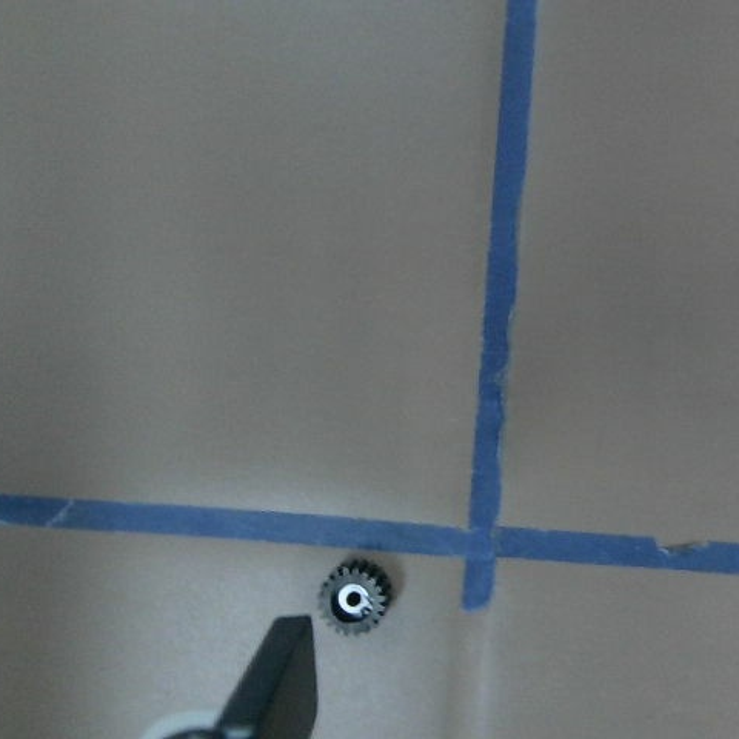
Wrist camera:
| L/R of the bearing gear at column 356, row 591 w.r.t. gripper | left |
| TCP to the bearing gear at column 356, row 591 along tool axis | 67 mm |
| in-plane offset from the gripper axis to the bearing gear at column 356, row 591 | 50 mm to the left, 21 mm down |
